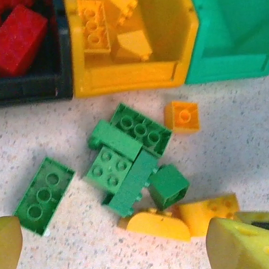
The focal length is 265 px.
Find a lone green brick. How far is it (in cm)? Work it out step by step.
Location: (43, 195)
Edge pixels: (26, 229), (59, 163)
Apparent span = √((59 - 26)² + (229 - 163)²) = 74 px
True span ≈ 6.4 cm
Depth = focal length · true span / apparent span = 265 · 6.4 / 74 = 22.9 cm
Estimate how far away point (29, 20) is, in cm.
24.4
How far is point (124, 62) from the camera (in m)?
0.292
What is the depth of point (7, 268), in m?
0.083
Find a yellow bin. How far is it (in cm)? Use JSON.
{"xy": [126, 78], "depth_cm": 26.0}
